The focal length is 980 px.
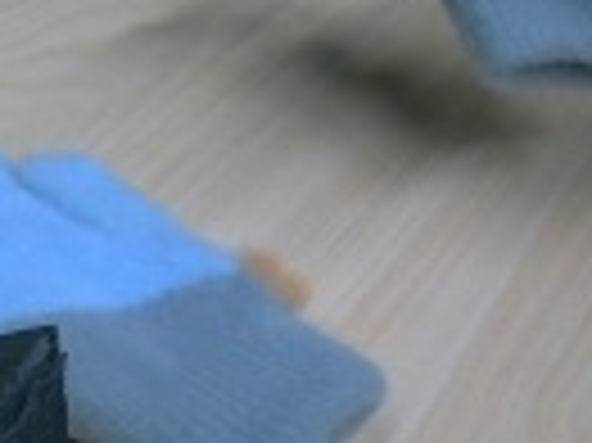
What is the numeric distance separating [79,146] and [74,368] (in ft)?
0.313

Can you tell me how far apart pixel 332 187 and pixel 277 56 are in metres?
0.068

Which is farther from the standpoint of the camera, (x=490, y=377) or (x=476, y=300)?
(x=476, y=300)

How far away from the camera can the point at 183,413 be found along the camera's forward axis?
7.07 inches

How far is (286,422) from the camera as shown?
18.6 cm

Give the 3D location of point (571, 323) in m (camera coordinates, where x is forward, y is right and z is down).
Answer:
(0.255, 0.072, 0.027)

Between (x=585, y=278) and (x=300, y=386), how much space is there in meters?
0.113

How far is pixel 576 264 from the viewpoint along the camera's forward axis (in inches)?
10.87

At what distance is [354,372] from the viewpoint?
0.203 m

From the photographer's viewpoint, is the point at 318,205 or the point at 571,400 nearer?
the point at 571,400

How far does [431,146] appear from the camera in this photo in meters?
0.306

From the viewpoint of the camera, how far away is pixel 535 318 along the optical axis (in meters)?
0.253

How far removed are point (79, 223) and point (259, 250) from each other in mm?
47

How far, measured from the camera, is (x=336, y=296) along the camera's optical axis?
24.3 centimetres

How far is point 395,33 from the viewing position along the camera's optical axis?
0.360 m

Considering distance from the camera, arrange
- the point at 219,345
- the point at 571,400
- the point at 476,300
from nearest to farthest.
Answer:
the point at 219,345 → the point at 571,400 → the point at 476,300

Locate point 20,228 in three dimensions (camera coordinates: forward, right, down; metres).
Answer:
(0.220, -0.061, 0.002)

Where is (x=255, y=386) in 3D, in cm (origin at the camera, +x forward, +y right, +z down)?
(19.0, -0.8, 3.2)

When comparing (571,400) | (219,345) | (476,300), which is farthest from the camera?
(476,300)

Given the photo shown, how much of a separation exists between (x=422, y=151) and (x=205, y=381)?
13.8 centimetres

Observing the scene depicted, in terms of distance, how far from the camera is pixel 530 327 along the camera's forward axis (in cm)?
24.9

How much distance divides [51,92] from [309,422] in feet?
0.457

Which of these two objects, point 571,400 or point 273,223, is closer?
point 571,400
